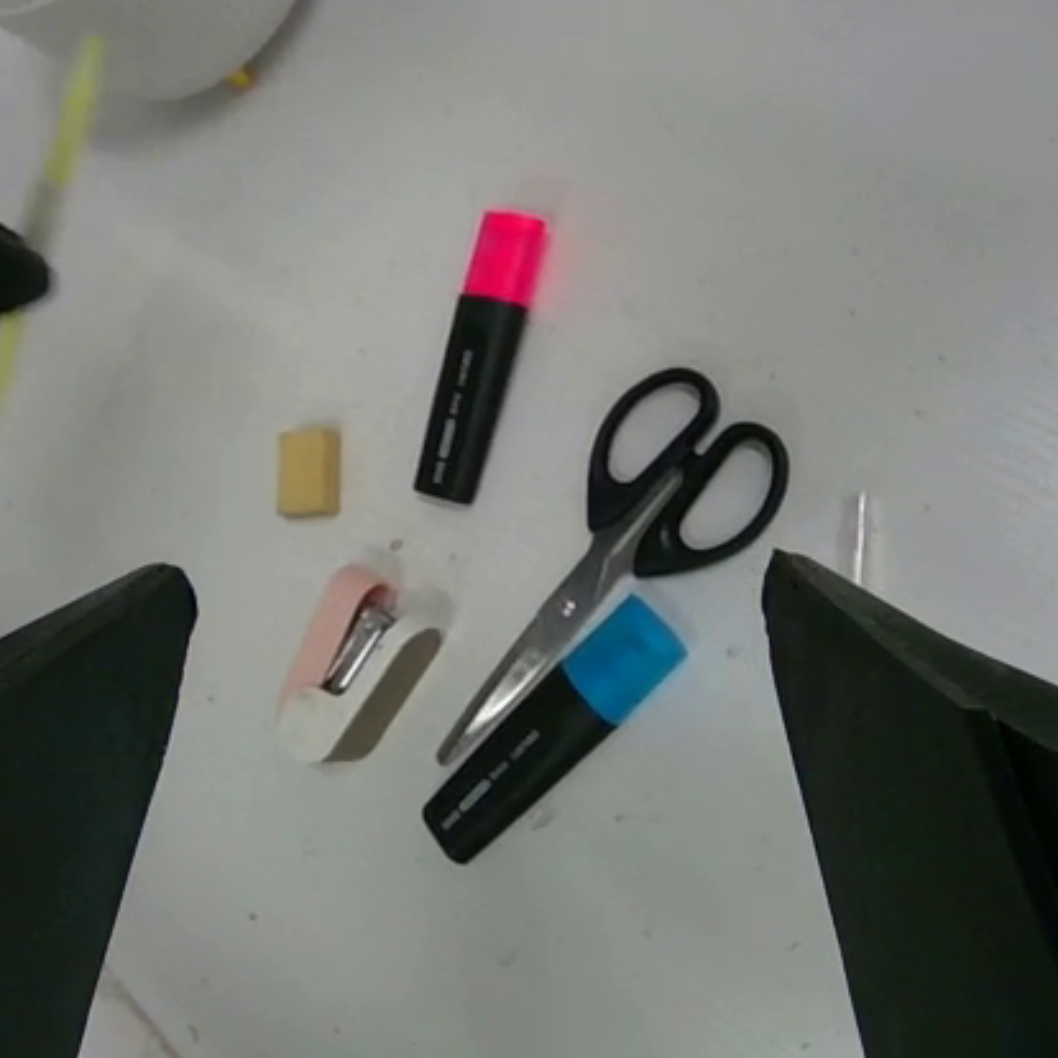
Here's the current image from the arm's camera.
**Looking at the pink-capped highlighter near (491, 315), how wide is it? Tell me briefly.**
Something like 2.4 cm.

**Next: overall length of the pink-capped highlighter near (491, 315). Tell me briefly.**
I make the pink-capped highlighter near (491, 315) about 10.3 cm.

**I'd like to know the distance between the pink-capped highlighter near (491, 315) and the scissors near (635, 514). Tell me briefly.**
~8.7 cm

